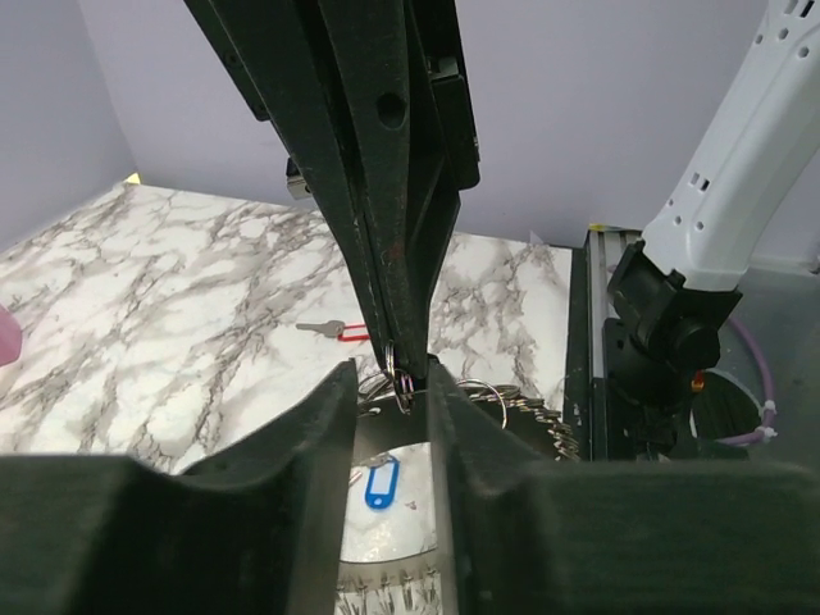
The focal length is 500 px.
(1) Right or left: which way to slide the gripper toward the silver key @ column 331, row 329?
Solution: The answer is left.
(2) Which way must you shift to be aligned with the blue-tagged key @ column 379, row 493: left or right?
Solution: Hmm, left.
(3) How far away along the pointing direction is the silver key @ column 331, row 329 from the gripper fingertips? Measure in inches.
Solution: 9.8 inches from the fingertips.
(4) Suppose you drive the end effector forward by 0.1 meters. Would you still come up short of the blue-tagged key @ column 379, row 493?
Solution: Nope.
